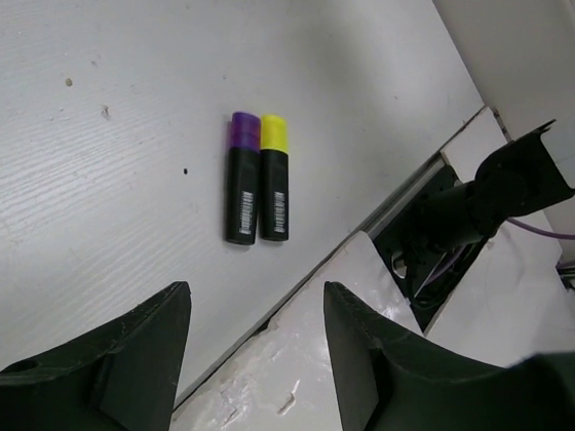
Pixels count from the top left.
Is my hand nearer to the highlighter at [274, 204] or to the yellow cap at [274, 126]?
the highlighter

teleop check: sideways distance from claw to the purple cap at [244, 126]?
1.3cm to the left

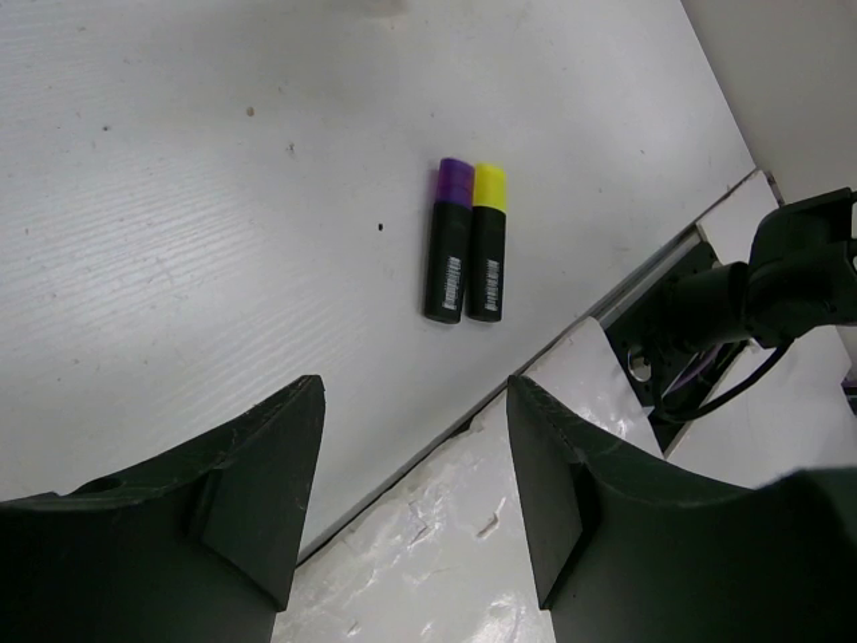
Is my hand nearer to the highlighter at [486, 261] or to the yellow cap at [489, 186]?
the highlighter

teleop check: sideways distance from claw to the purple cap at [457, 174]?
2.2cm to the right

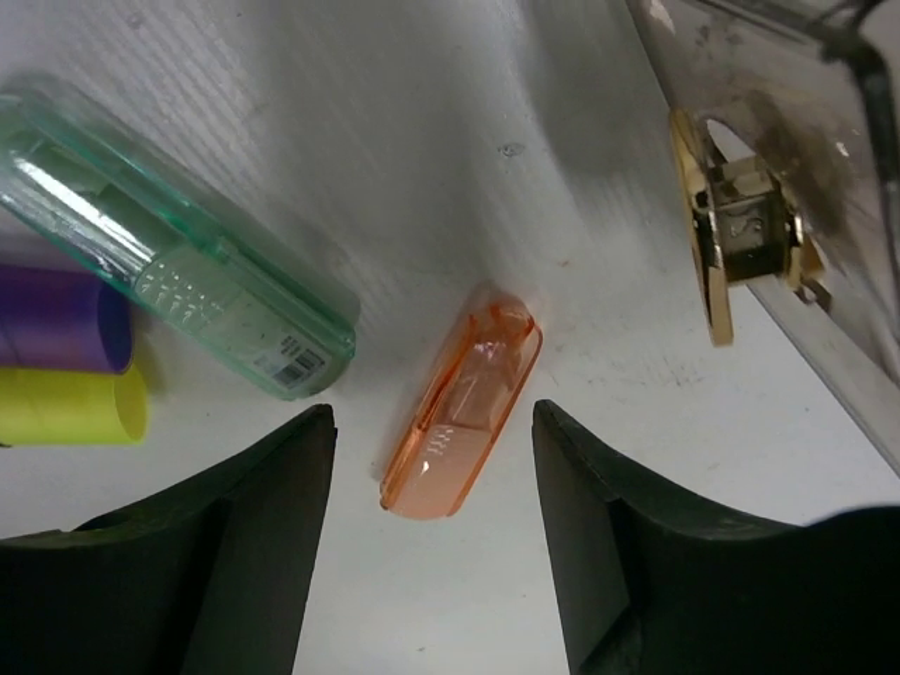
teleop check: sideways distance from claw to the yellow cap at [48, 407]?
9.2cm to the left

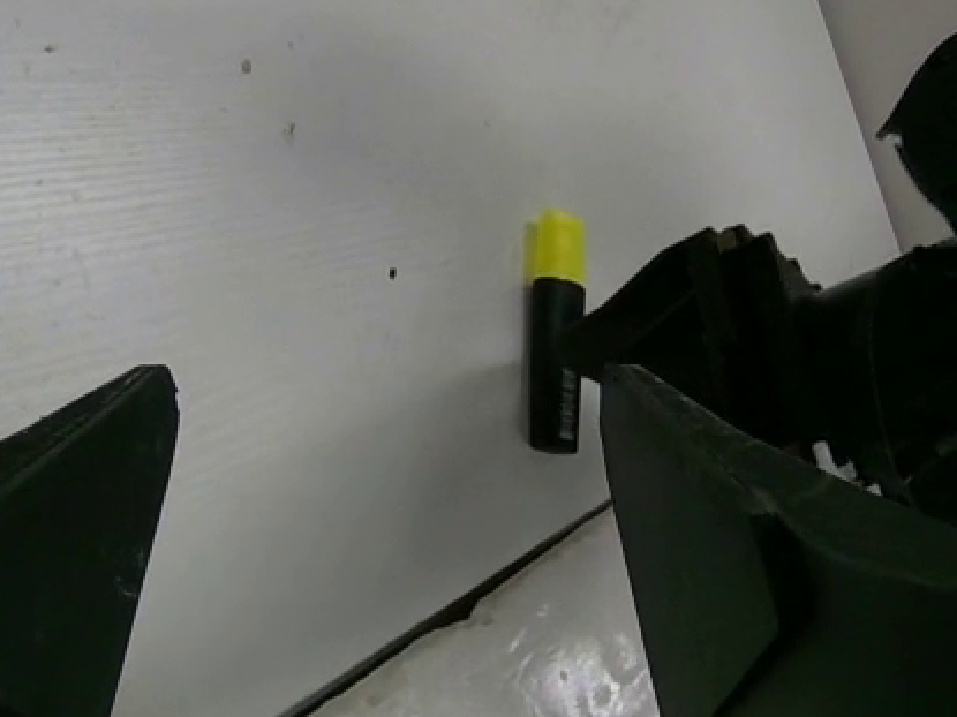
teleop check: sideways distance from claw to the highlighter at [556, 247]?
6.7cm to the right

